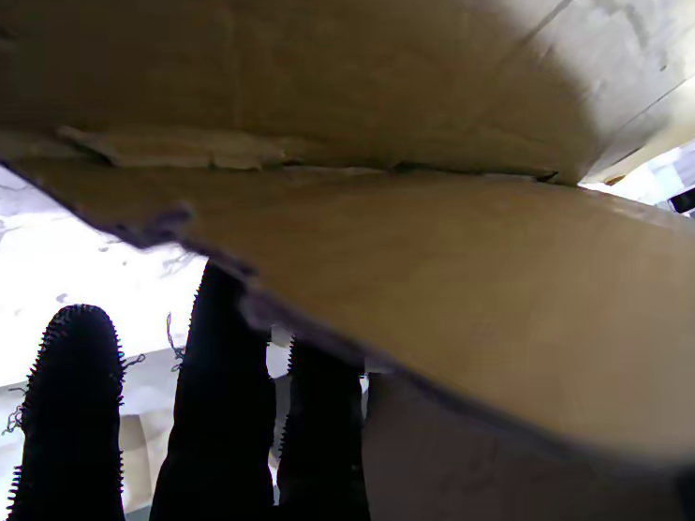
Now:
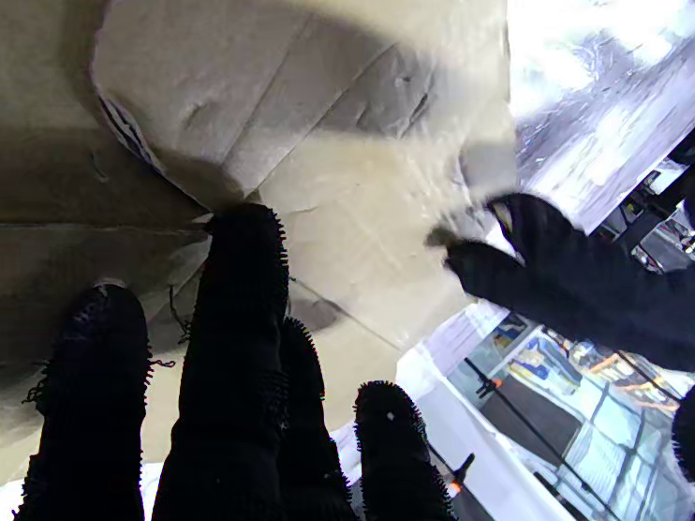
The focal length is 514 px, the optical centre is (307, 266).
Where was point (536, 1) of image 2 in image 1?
out of view
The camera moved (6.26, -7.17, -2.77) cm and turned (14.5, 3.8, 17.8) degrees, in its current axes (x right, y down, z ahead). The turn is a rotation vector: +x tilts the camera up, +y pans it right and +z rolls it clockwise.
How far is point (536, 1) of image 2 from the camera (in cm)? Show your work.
Same point in image 1: out of view, so can't triangulate
Estimated depth ≈ 16.1 cm
